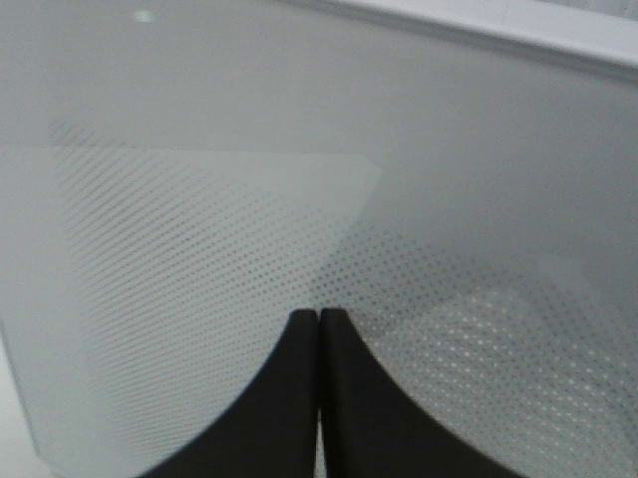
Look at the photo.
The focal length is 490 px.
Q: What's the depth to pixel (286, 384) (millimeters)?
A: 83
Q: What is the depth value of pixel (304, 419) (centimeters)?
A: 7.4
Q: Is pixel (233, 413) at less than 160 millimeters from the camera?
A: Yes.
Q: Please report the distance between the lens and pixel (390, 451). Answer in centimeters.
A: 6.4
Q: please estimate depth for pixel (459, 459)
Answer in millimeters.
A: 62
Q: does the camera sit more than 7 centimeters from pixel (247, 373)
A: Yes.
